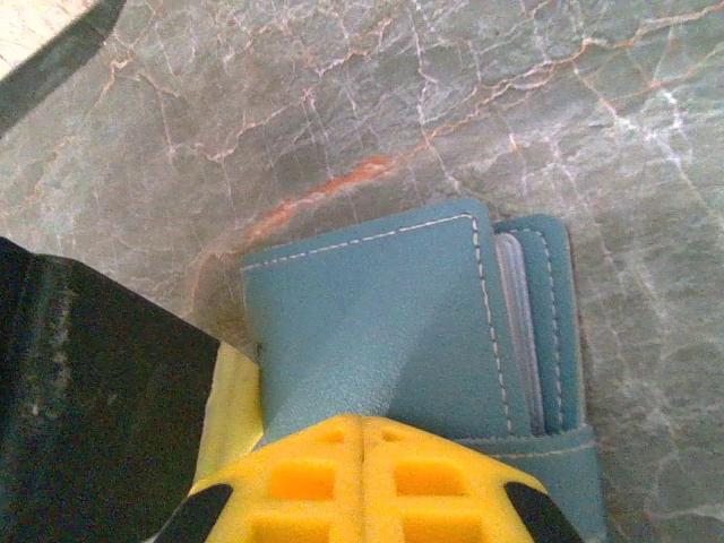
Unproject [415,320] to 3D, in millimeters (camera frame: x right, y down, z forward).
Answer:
(9, 10, 85)

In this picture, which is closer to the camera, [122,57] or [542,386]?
[542,386]

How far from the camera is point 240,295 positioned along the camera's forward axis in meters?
0.125

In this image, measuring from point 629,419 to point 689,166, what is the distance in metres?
0.045

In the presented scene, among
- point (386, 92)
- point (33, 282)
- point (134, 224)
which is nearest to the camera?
point (33, 282)

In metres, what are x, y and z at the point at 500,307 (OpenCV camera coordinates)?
(0.024, 0.007, 0.078)

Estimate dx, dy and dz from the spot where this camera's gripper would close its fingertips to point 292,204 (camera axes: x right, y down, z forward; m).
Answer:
(-0.020, -0.052, 0.022)

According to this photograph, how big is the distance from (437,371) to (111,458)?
0.061 metres

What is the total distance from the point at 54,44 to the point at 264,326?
0.517 feet

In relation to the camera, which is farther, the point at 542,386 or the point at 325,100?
the point at 325,100

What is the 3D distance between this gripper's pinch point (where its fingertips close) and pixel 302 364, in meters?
0.020

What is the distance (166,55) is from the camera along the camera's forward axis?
0.140 m

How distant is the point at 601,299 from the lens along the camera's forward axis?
81 millimetres

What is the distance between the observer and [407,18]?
0.099 m

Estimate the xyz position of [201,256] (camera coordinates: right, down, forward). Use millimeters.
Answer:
(-50, -4, 133)

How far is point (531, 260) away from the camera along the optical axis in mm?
82

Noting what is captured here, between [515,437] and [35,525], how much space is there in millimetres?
79

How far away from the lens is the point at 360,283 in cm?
9.1

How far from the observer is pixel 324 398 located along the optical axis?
0.095m

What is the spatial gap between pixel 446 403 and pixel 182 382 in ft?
0.175

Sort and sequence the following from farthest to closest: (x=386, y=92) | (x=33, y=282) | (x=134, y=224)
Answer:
(x=134, y=224) > (x=386, y=92) > (x=33, y=282)

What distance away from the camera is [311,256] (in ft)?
0.320

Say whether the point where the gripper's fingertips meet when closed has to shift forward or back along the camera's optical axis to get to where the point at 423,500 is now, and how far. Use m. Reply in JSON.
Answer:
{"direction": "back", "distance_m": 0.033}

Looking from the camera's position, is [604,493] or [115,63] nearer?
[604,493]

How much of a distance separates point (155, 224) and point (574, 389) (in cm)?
13.0

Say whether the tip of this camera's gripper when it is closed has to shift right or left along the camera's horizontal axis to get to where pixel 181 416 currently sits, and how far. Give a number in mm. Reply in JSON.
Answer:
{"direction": "left", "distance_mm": 38}

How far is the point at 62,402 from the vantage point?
0.072m
